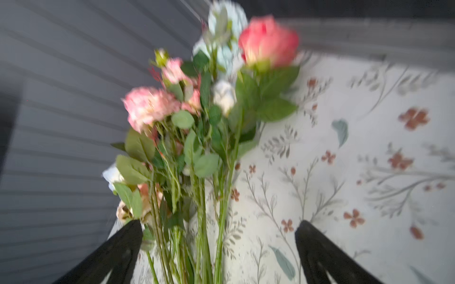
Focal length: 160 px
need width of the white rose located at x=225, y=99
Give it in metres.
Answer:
Somewhere near 0.035 m.
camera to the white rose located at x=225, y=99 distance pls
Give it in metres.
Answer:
Looks like 0.230 m.
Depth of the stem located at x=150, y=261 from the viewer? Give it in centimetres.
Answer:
Looks like 27.1 cm.
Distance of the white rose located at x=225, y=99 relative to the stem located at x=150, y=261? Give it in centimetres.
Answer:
Roughly 28.1 cm in a straight line.
